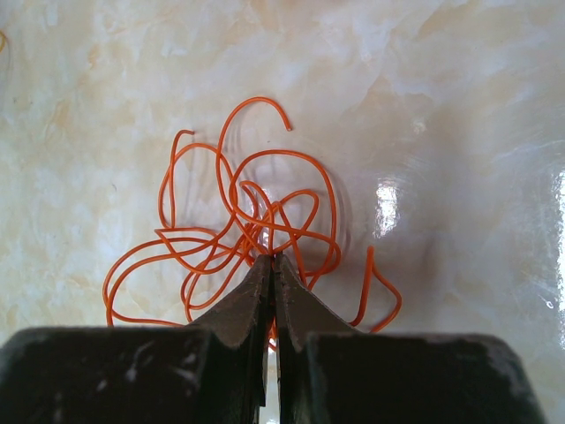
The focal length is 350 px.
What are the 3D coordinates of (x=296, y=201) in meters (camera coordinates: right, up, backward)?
(0.006, 0.006, -0.153)

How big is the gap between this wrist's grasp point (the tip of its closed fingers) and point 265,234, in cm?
1.6

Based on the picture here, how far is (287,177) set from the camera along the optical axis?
15.4cm

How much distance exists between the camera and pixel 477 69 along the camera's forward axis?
11.9 cm

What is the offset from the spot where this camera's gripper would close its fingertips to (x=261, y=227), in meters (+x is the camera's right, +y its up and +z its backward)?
(-0.006, 0.014, -0.012)

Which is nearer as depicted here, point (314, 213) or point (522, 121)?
point (522, 121)

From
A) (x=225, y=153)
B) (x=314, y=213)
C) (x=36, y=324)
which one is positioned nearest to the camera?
(x=314, y=213)

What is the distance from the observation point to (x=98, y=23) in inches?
8.27

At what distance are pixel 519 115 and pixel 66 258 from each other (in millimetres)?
264

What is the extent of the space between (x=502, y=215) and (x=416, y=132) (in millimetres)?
41

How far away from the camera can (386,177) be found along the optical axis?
13.5 centimetres

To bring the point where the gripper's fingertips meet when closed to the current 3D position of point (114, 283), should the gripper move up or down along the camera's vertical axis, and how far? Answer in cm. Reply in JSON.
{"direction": "down", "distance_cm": 2.2}

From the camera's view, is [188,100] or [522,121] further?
[188,100]

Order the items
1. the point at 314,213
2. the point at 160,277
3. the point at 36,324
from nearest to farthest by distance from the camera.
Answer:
the point at 314,213, the point at 160,277, the point at 36,324

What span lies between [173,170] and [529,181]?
158mm

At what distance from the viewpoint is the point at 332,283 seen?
0.146 metres

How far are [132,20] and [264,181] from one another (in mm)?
128

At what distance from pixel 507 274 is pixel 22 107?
317mm

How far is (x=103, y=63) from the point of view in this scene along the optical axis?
8.24 inches

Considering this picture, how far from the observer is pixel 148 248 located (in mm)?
197

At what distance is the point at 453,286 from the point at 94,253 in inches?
8.13

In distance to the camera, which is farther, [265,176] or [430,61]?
[265,176]

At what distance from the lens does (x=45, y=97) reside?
23.9 cm

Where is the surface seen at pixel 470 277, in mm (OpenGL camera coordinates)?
(67, -22, -122)

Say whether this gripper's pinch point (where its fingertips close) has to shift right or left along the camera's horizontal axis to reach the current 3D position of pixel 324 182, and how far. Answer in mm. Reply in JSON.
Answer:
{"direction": "right", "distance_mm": 21}

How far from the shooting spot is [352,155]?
0.140m

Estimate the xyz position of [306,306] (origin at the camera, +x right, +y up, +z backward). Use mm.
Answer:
(6, -24, -89)
